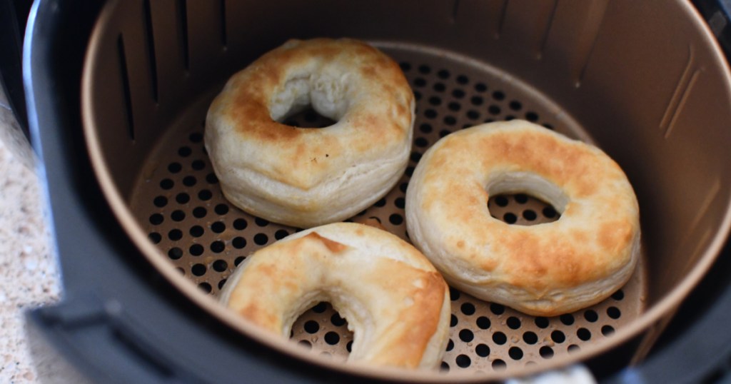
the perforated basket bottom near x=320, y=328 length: 18.9 cm
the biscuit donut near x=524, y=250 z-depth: 37.5 cm
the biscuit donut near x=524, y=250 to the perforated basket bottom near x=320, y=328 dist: 7.6 cm
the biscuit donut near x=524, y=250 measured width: 8.5 cm
